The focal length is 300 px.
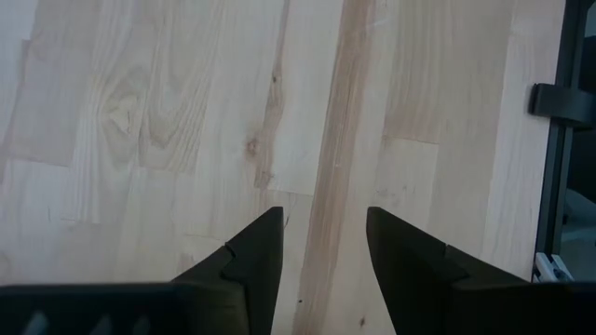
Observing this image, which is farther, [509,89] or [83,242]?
[509,89]

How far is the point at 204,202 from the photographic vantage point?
23.0 cm

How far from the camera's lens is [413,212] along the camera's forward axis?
0.238m

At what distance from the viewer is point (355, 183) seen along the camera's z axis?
236 mm

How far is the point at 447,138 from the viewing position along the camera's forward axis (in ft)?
0.793

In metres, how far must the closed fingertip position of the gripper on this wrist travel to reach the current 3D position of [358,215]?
0.132

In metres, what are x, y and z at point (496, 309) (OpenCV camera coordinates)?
(0.031, 0.022, 0.046)

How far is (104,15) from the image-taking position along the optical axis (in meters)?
0.232

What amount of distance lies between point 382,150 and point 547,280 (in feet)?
0.541

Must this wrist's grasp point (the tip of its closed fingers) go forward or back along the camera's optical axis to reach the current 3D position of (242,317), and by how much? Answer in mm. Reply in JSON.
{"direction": "back", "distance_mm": 53}

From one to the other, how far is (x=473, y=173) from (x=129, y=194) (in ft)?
0.886

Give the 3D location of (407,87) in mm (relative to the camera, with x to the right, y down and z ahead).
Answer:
(86, -67, 242)

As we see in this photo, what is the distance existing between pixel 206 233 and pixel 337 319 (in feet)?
0.396

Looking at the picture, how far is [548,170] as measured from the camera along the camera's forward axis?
0.805 feet

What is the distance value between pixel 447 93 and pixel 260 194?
171 millimetres

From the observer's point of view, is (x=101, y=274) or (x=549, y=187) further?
(x=549, y=187)

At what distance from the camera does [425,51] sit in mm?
243

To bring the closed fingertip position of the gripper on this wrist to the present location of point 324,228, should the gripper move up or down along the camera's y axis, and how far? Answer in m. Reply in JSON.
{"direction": "down", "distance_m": 0.026}

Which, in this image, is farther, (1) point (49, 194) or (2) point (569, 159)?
(2) point (569, 159)

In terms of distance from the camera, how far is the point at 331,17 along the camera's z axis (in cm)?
24.0

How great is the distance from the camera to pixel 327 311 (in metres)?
0.231

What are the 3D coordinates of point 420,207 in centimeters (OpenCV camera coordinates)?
(9.5, 3.0, 23.8)

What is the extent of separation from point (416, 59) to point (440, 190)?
0.353ft

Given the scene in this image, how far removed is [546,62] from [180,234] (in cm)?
32.8

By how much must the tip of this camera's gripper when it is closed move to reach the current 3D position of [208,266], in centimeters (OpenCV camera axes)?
(-3.0, 0.1, -4.6)
